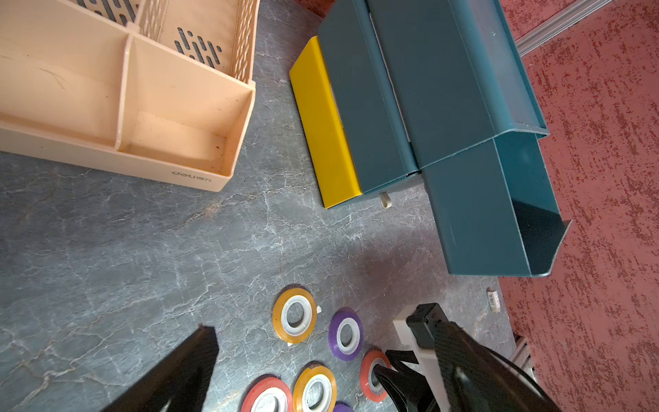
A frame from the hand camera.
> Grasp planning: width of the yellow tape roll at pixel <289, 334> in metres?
0.053 m.
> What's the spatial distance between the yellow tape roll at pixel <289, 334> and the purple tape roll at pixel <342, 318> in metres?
0.077 m.
